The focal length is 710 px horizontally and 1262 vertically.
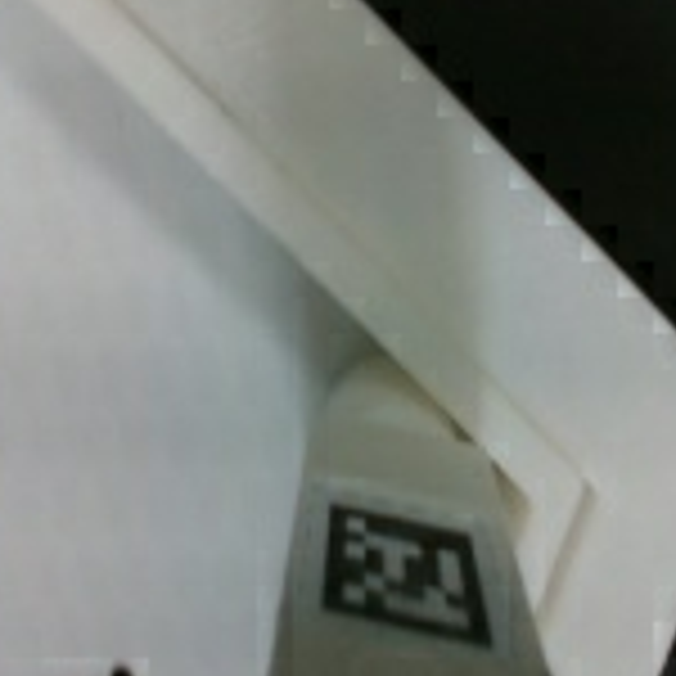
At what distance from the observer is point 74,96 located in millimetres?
149

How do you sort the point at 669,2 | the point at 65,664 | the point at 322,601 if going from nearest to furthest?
1. the point at 322,601
2. the point at 669,2
3. the point at 65,664

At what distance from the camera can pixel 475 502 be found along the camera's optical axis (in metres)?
0.11

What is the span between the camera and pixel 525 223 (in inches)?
4.80

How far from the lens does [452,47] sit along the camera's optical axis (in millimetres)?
145

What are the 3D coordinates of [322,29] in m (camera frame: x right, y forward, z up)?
(-0.003, 0.120, 0.029)

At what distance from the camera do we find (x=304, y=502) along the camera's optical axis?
0.340ft

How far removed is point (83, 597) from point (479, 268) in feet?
0.32

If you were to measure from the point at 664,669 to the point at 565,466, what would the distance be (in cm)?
5.2

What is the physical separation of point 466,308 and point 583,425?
0.02m

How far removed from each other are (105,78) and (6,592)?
0.07 metres

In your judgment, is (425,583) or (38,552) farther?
(38,552)

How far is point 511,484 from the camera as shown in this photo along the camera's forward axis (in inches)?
5.05

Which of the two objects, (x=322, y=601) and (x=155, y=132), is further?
(x=155, y=132)

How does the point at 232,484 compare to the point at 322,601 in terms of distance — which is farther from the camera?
the point at 232,484

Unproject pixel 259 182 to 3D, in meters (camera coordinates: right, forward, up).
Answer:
(-0.013, 0.123, 0.015)

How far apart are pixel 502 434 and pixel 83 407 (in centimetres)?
9.0

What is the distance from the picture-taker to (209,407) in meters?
0.15

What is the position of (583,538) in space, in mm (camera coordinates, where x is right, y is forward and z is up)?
(45, 128, -21)

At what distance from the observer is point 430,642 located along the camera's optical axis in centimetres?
8.2

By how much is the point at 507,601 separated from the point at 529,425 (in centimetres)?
4.0

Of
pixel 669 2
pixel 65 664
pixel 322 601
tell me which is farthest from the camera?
pixel 65 664

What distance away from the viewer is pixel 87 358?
155 mm
